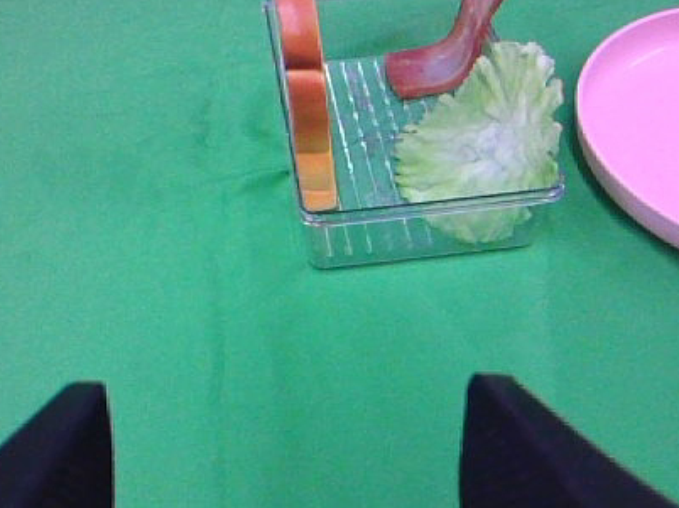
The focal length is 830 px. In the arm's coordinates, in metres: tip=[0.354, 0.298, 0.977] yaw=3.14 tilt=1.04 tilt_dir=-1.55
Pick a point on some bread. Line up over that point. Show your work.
Bread: at (301, 59)
Where the gripper would land: below the picture
Gap right in the picture ≈ 0.007 m
Gap up in the picture ≈ 0.246 m
Picture right, in the arm's axes = (cos(yaw), sin(yaw)) = (cos(3.14), sin(3.14)) = (-1.000, 0.002)
Picture up, in the arm's axes = (-sin(yaw), cos(yaw)) = (-0.002, -1.000)
Move = gap right × picture right + gap up × picture up = 0.007 × (-1.000, 0.002) + 0.246 × (-0.002, -1.000) = (-0.007, -0.246) m
Target = tip + move = (0.354, 0.298) + (-0.007, -0.246) = (0.347, 0.052) m
Length of the move = √((-0.007)² + (-0.246)²) = 0.246 m
Already lined up (within 0.02 m)? 0.246 ≥ 0.02, so no
